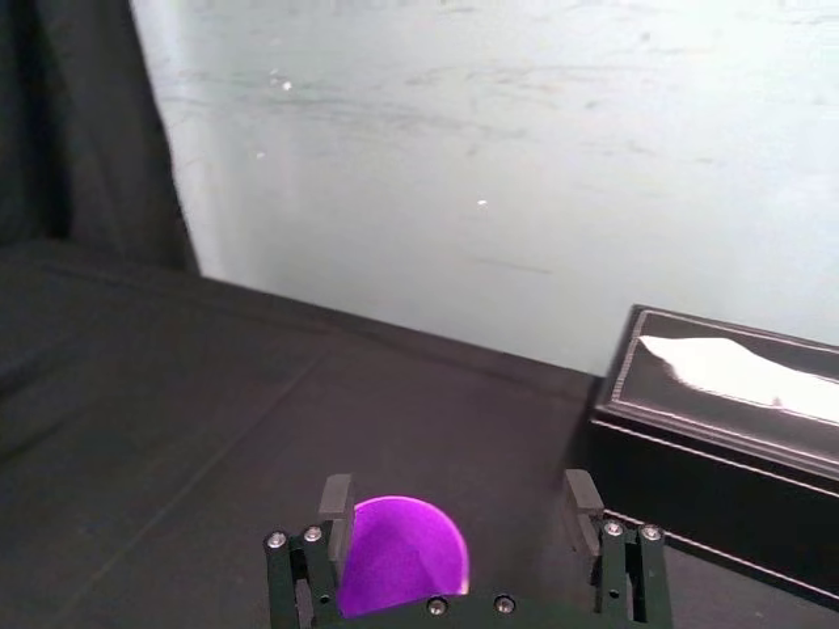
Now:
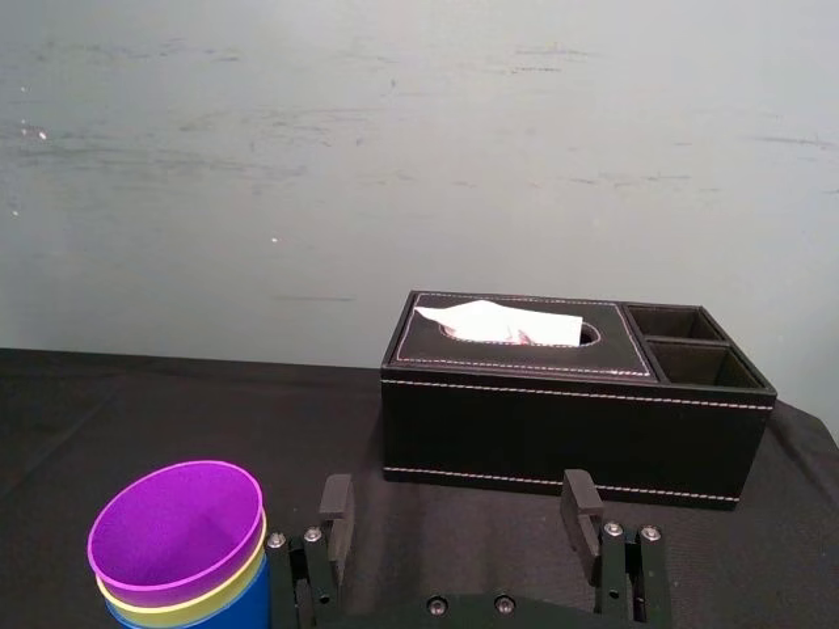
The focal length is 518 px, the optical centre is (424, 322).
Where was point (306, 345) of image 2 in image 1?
[496, 311]
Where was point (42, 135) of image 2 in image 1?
[287, 85]
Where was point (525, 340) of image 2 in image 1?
[776, 404]
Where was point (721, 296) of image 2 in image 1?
out of view
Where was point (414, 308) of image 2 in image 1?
[639, 335]
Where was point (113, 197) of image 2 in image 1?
[338, 146]
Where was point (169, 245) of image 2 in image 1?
[382, 197]
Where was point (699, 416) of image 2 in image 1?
out of view
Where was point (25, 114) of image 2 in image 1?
[275, 65]
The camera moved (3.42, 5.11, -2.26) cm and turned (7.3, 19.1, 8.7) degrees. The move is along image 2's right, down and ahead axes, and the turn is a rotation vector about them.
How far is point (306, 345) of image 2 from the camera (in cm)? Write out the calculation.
Same point in image 1: (496, 311)
Lens distortion: small
Corrected for the turn = (496, 311) rotated by (-7.3, -19.1, -8.7) degrees = (325, 380)
Parallax in y = 380 - 345 = 35 px
Pixels from centre = 380 - 322 = 58 px
Depth = (focal length · move down - pixels from centre · move ahead) / parallax = (518 · 5.11 - 58 · (-2.26)) / 35 = (2646.98 - (-131.08)) / 35 = 2778.06 / 35 = 79.4 cm
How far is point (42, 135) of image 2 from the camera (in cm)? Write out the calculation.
Same point in image 1: (287, 85)
Lens distortion: small
Corrected for the turn = (287, 85) rotated by (-7.3, -19.1, -8.7) degrees = (53, 168)
Parallax in y = 168 - 135 = 33 px
Pixels from centre = 168 - 322 = -154 px
Depth = (focal length · move down - pixels from centre · move ahead) / parallax = (518 · 5.11 - (-154) · (-2.26)) / 33 = (2646.98 - 348.04) / 33 = 2298.94 / 33 = 69.7 cm
